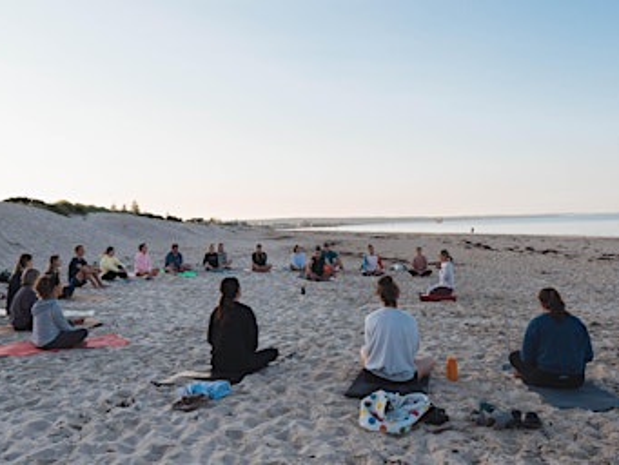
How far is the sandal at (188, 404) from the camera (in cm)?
599.6
